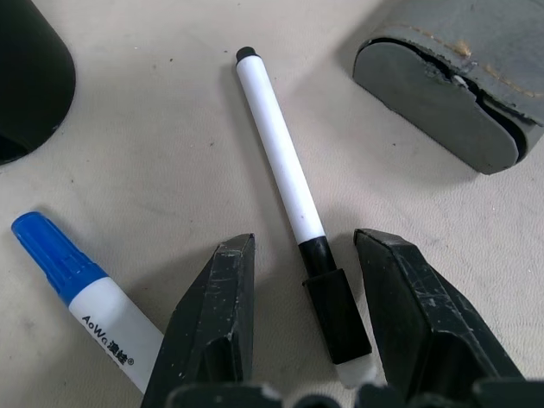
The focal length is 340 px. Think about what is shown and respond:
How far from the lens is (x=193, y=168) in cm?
11.8

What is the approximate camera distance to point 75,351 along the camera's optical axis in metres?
0.103

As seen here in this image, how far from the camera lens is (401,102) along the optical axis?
11.3 centimetres

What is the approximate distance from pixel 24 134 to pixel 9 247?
39 mm

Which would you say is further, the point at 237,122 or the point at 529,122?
the point at 237,122

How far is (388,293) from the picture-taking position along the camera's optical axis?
8.6 centimetres

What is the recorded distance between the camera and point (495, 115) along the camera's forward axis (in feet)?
0.306

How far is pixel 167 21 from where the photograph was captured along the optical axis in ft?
0.445

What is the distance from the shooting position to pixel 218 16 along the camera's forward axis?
0.133m

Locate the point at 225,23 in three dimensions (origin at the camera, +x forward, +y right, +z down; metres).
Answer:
(0.132, -0.018, -0.070)

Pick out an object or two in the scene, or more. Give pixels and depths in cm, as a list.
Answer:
- black-capped marker [281, 160]: 11.0 cm
- blue-capped marker [83, 287]: 9.6 cm

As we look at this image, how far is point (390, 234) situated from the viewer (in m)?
0.106

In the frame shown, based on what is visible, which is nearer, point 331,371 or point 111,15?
point 331,371

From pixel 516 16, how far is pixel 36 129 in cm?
15.6

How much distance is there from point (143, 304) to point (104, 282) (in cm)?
1.4

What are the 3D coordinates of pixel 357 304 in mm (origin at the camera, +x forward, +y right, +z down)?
(104, 26, 31)

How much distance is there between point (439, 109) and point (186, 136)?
84mm
